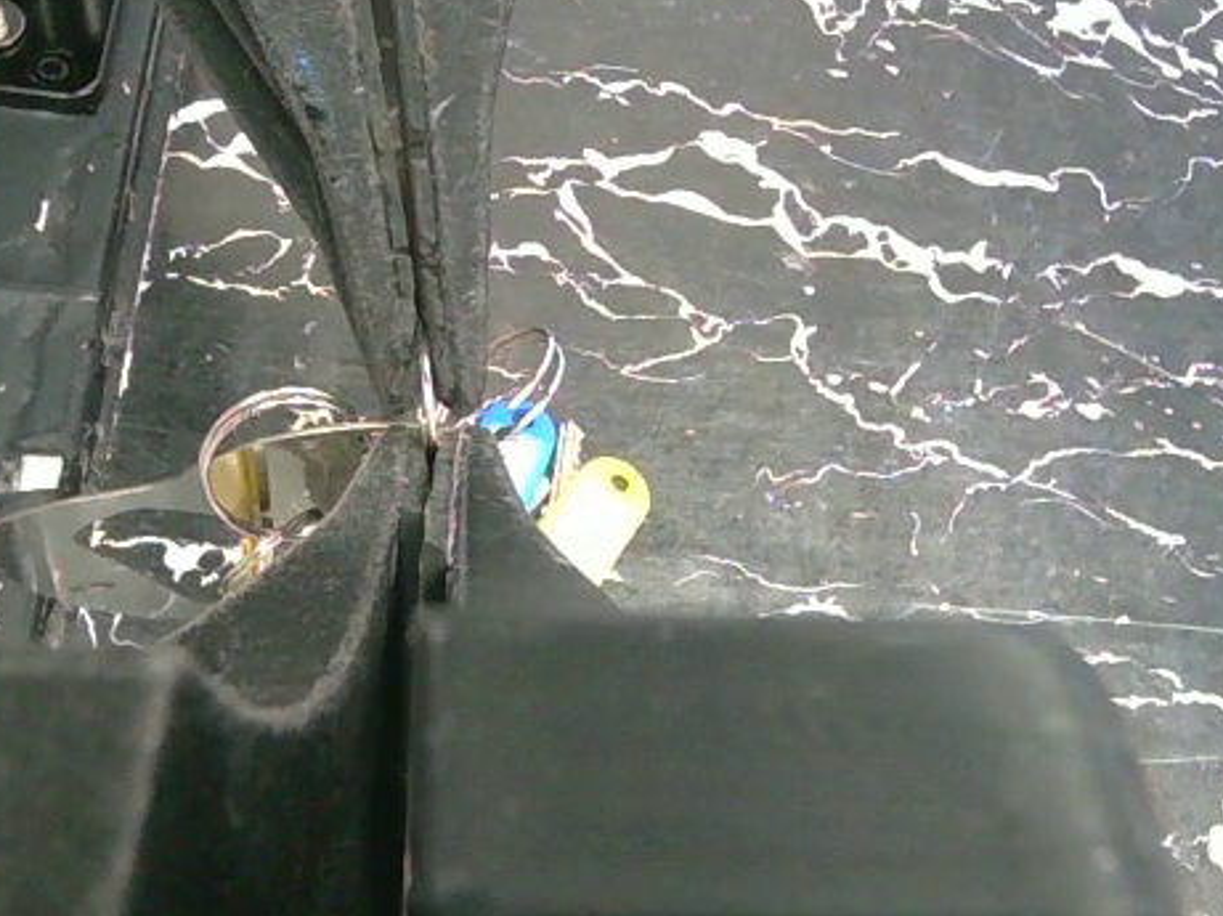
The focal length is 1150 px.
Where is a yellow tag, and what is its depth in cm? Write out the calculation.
Location: (598, 513)
Edges: (562, 489), (633, 537)
Apparent span = sqrt((633 - 562)^2 + (537 - 489)^2) = 86 px
Physical span: about 2.4 cm
Depth = focal length * physical span / apparent span = 1150 * 2.4 / 86 = 32.1 cm
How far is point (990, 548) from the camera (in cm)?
34.4
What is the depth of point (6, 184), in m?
0.335
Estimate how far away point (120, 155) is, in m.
0.347
